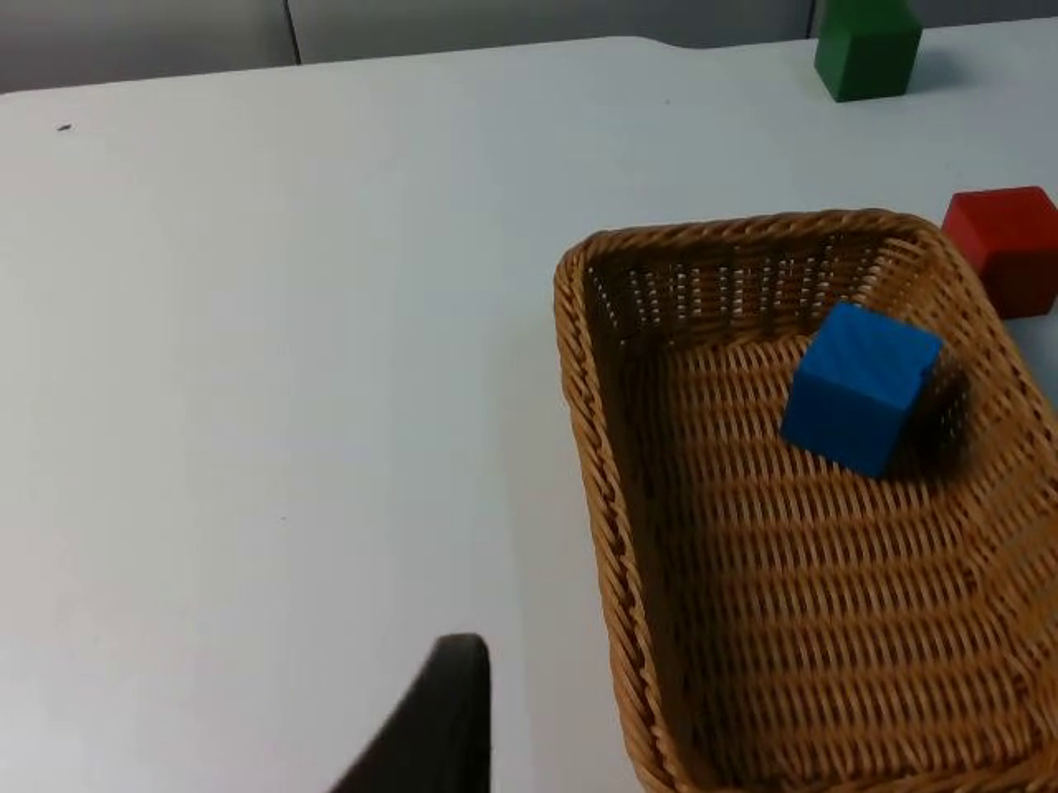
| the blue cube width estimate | 51 mm |
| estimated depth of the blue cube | 439 mm |
